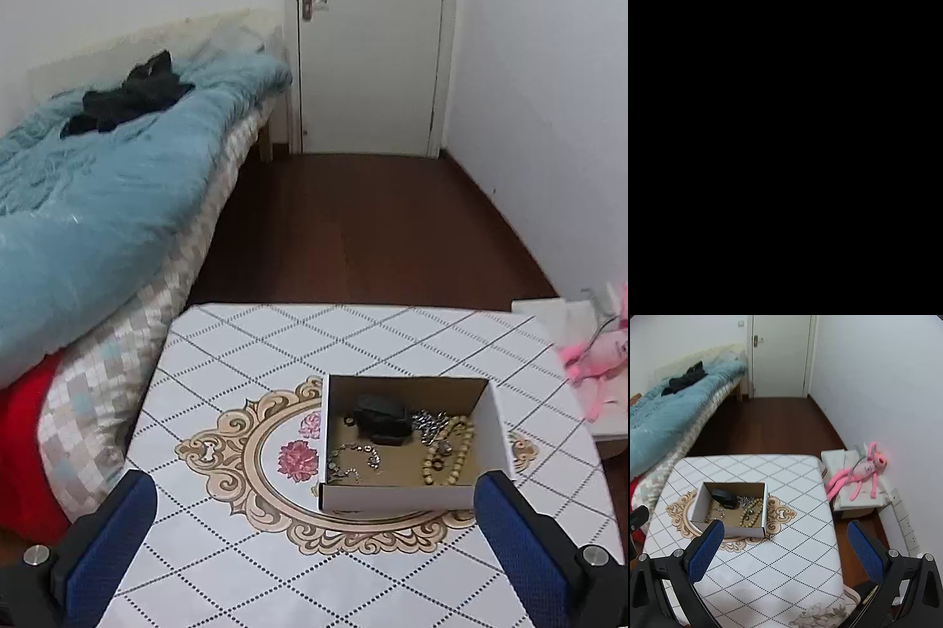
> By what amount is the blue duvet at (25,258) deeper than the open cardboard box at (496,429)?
Roughly 5.9 cm.
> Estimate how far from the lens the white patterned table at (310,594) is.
Roughly 28.2 cm.
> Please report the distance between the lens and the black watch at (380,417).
The black watch at (380,417) sits about 37.6 cm away.
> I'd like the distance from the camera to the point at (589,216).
I'd say 95.2 cm.
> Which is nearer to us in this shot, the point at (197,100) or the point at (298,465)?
Looks like the point at (298,465).
